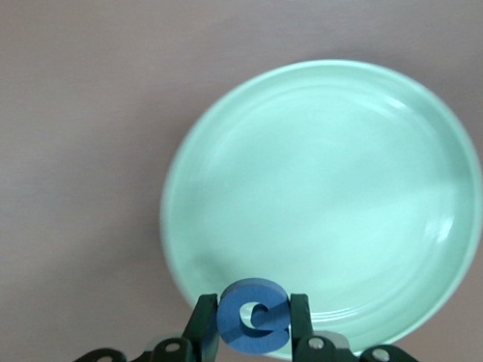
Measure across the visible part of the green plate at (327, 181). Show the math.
Physical span ≈ 19.5 cm
Edges: (178, 154), (477, 241)
Span in the image = √((477 - 178)² + (241 - 154)²) = 311 px
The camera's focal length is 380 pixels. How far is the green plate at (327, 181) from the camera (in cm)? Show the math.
Distance = focal length · physical span / span in the image = 380 · 19.5 / 311 = 23.8 cm
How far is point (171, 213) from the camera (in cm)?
22.6
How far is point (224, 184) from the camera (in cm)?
24.4
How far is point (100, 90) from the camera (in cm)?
23.1
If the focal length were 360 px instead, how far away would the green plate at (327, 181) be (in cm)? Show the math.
Distance = focal length · physical span / span in the image = 360 · 19.5 / 311 = 22.6 cm
